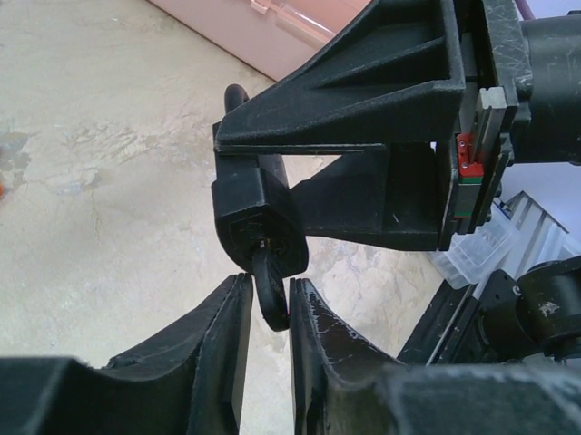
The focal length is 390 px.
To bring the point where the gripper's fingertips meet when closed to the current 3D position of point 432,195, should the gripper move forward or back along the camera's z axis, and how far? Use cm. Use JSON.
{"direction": "forward", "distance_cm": 3.2}

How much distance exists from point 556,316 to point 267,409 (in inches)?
11.09

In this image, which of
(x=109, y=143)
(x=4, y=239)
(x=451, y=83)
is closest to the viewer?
(x=451, y=83)

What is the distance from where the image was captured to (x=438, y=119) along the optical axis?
0.12 m

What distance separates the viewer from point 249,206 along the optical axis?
129mm

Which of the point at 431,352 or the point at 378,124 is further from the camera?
the point at 431,352

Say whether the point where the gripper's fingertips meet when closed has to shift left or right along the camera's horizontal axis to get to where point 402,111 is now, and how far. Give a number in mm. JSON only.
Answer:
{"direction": "right", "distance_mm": 41}

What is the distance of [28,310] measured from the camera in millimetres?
319

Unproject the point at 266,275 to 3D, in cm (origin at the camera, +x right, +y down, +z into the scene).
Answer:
(-0.8, 2.0, 13.2)

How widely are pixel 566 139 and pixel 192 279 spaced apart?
323 mm

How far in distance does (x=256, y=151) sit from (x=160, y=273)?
0.890 feet

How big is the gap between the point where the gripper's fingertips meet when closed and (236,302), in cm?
3.5

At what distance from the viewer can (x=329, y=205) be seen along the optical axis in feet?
0.61

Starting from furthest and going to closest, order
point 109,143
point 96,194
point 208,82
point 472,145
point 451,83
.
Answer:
point 208,82, point 109,143, point 96,194, point 472,145, point 451,83

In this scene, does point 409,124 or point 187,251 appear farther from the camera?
point 187,251

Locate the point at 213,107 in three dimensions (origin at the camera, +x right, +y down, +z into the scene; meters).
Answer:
(-0.101, -0.144, 0.513)

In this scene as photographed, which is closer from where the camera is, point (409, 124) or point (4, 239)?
point (409, 124)

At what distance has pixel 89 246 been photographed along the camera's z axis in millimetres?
363

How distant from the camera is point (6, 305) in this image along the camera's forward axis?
1.032 ft

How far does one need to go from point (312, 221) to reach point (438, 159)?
0.06 metres

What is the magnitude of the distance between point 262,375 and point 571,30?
0.33 metres

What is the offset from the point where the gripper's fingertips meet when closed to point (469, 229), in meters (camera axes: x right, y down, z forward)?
(0.085, -0.020, 0.021)

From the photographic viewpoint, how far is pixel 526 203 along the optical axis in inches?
25.75

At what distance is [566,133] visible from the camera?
14.2 centimetres

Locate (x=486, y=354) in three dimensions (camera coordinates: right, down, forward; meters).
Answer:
(0.225, 0.158, 0.447)

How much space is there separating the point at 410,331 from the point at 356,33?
0.38m

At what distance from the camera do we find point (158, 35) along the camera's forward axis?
1.790 feet
